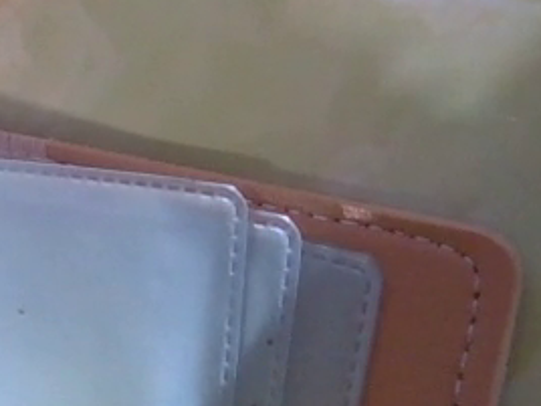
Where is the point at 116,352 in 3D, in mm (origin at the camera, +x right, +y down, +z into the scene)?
(-20, 19, 99)

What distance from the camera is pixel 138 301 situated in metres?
0.098

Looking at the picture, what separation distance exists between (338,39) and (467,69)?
0.014 m

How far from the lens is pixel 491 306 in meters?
0.085

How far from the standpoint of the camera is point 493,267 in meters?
0.085

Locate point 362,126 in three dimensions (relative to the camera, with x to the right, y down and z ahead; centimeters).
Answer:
(1.0, -0.9, 9.0)

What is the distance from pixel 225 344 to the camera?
9.5cm

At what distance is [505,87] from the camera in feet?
0.277

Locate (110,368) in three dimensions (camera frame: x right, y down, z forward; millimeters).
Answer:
(-21, 21, 100)

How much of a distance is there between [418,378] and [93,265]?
1.62 inches

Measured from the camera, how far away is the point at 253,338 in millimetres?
94

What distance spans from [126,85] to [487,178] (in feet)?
0.148

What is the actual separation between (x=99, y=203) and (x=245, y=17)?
2.9 centimetres

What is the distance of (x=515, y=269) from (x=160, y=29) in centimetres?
5.0

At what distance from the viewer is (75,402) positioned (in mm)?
102

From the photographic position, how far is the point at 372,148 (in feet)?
0.295

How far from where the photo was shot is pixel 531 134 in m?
0.084

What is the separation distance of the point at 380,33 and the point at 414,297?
0.094 feet
